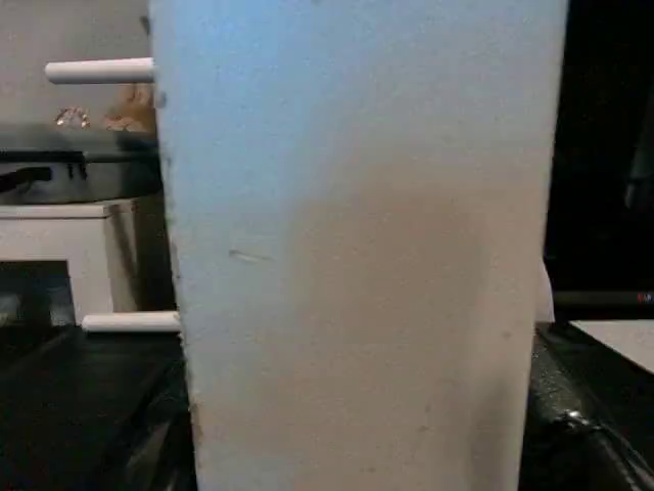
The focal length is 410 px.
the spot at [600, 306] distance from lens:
68.5 cm.
